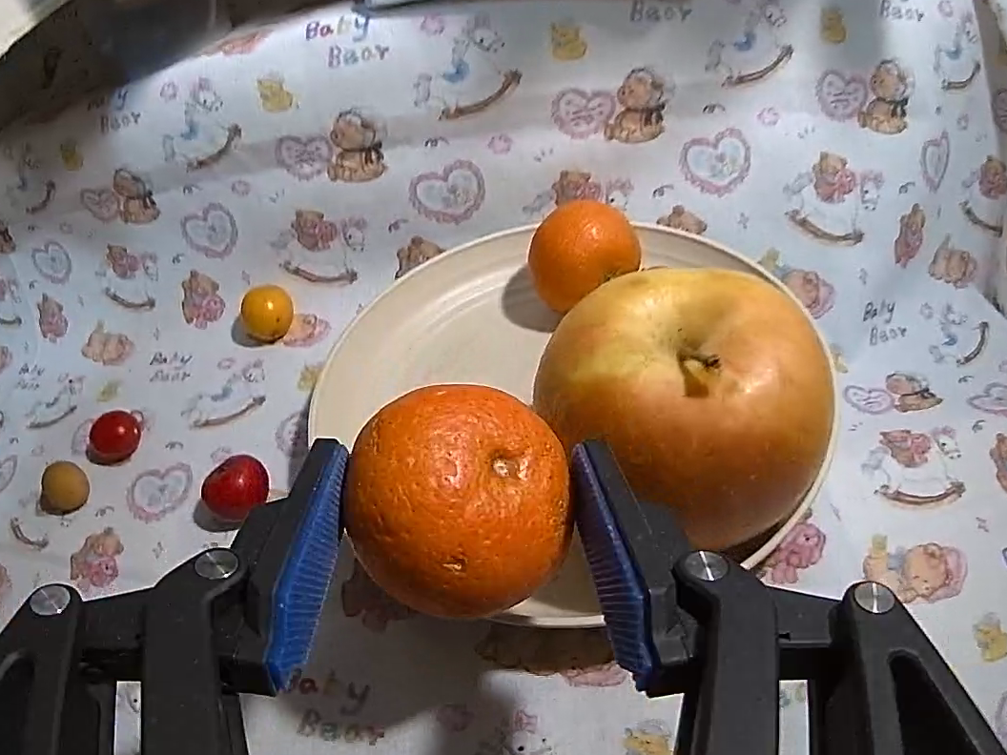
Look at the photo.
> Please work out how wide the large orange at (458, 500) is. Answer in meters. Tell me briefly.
Around 0.043m across.
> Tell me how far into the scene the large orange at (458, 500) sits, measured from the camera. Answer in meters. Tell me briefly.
0.100m.
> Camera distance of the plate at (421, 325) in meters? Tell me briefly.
Estimated at 0.265m.
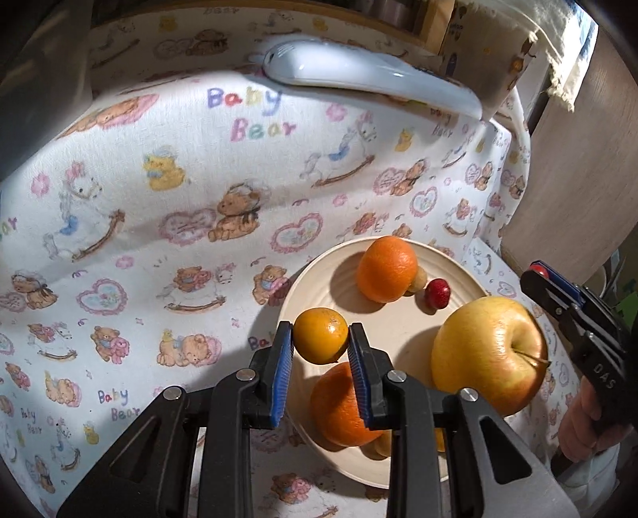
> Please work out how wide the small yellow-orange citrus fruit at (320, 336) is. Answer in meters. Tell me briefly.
Around 0.025m across.
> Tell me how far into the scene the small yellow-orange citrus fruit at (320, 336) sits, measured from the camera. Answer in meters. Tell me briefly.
0.105m.
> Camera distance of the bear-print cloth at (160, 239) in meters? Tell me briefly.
Estimated at 0.099m.
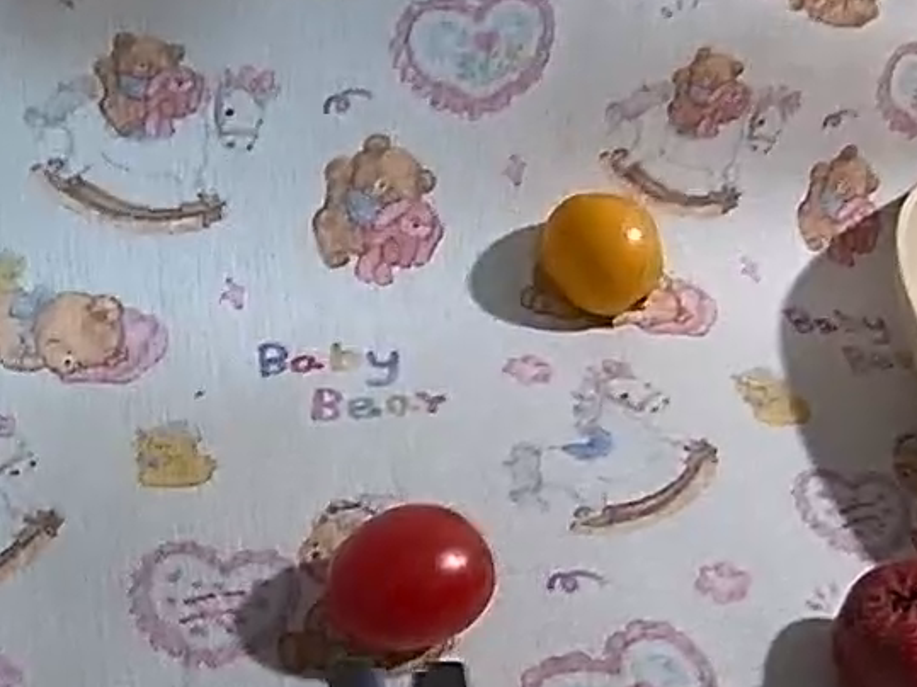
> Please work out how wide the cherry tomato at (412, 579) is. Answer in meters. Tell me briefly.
Around 0.030m across.
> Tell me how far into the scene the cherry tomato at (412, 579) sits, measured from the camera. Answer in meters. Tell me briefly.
0.162m.
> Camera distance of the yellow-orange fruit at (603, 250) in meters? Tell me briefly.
Estimated at 0.226m.
